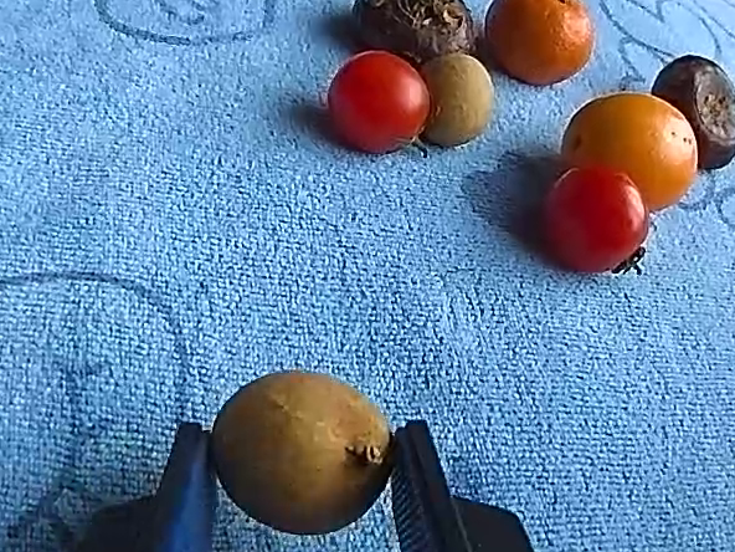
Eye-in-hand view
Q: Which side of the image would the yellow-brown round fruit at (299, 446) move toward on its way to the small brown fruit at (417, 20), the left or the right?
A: right
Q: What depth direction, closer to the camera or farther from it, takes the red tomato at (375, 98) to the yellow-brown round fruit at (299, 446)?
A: closer
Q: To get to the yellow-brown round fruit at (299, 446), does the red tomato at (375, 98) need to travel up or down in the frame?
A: down
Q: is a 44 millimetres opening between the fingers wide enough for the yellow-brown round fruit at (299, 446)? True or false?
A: true
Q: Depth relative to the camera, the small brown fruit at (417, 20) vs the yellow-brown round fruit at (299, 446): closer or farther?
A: farther
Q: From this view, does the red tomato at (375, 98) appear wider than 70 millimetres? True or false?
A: false
